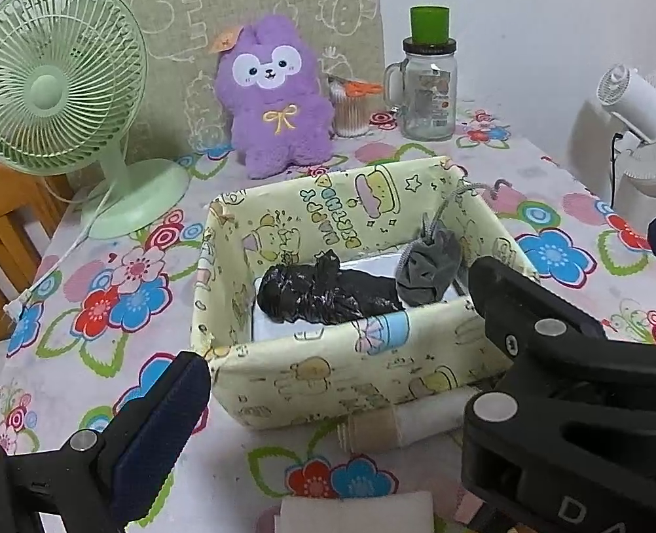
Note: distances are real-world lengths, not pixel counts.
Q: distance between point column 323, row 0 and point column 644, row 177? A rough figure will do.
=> 66 cm
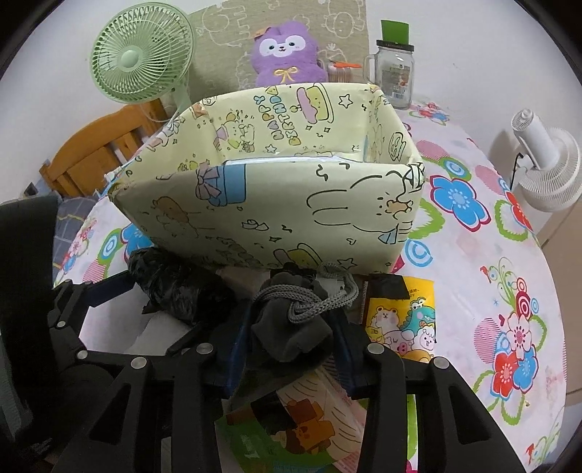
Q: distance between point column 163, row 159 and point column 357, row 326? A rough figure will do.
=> 19 cm
